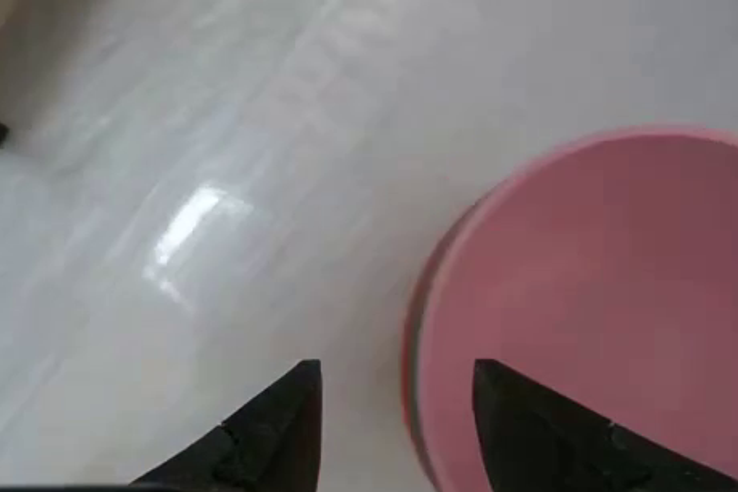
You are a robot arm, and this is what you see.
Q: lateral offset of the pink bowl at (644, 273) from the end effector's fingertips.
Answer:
Right 11.2 centimetres
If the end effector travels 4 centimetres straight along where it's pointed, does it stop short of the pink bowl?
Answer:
Yes
